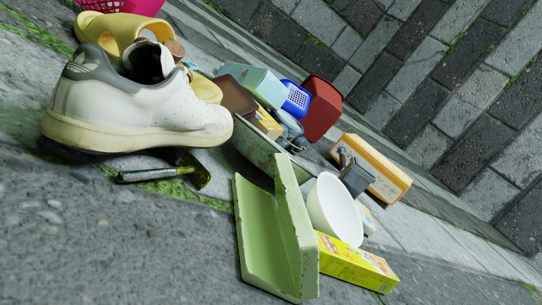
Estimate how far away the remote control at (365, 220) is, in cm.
70.3
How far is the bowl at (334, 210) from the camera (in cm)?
53.8
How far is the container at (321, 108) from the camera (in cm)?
104.8
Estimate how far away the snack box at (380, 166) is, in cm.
97.0
